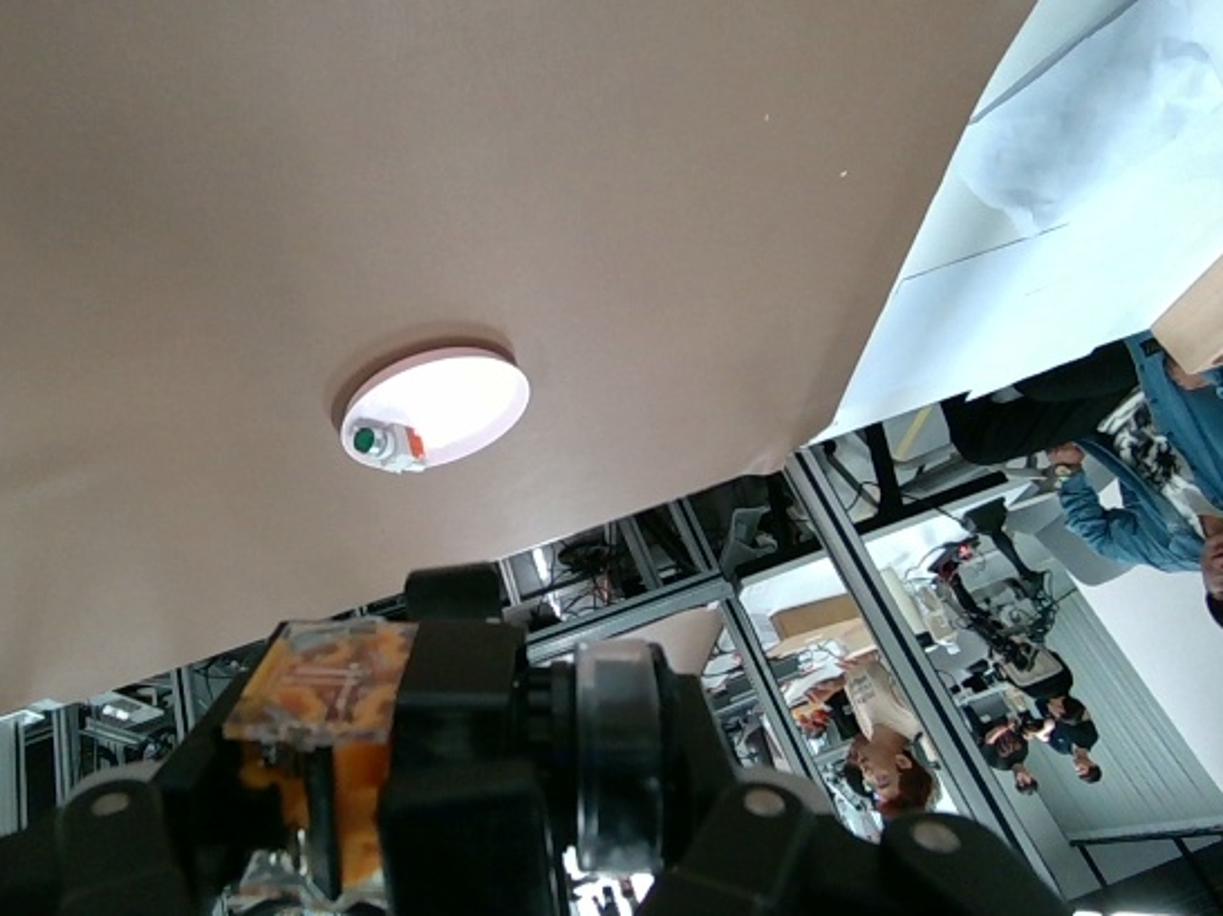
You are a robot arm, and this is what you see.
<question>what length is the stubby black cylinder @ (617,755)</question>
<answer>Around 3.3 centimetres long.</answer>
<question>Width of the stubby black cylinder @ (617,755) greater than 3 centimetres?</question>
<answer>no</answer>
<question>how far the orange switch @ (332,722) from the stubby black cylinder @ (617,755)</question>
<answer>~4.0 centimetres</answer>
